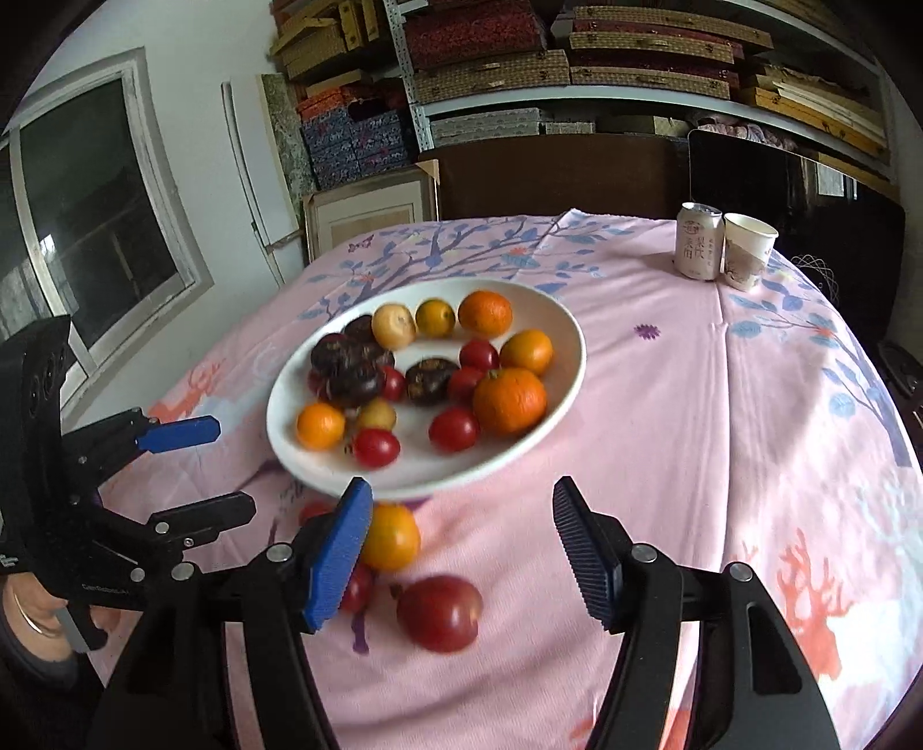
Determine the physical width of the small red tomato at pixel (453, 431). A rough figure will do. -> 0.03 m
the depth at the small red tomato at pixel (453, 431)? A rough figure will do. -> 0.21 m
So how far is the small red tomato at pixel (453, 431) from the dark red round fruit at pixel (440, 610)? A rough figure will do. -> 0.11 m
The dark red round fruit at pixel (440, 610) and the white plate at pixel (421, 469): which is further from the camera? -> the white plate
